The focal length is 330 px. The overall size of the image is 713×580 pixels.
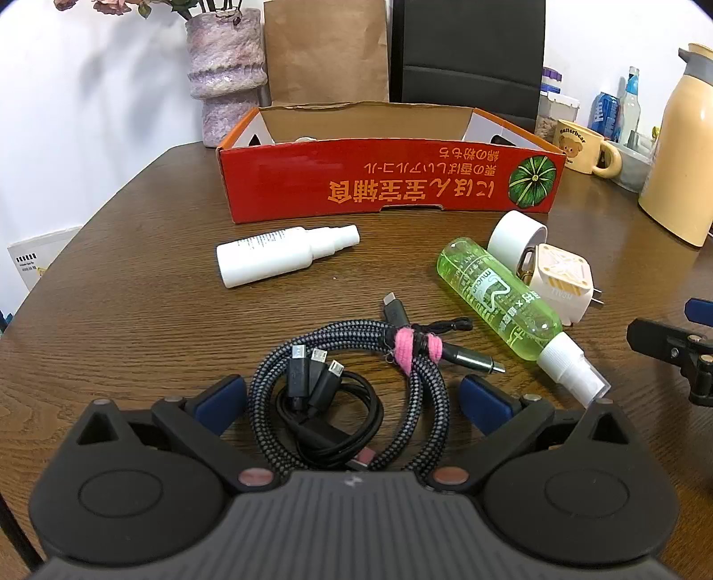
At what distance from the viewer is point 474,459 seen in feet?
0.21

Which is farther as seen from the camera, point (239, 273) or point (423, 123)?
point (423, 123)

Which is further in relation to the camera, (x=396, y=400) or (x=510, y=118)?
(x=510, y=118)

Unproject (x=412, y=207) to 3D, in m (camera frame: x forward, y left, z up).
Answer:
(0.302, -0.054, 0.084)

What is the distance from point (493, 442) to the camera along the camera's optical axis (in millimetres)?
71

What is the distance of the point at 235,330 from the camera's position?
186 mm

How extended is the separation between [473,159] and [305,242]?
0.552ft

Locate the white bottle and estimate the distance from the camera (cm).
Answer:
(285,254), 21.0 cm

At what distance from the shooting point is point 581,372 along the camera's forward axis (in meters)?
0.14

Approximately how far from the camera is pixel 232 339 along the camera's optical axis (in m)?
0.18

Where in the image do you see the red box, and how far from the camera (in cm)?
[379,179], 26.7 cm

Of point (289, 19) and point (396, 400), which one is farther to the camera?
point (289, 19)

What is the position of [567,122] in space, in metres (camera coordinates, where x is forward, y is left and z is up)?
(0.475, -0.407, 0.333)

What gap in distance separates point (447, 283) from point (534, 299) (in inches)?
2.37

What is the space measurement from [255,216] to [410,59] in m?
0.37

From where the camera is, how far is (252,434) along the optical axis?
0.445 ft

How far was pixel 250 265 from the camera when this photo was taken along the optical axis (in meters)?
0.20

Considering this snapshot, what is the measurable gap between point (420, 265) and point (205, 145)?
47.6 centimetres

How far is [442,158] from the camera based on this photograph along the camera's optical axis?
25.9 centimetres
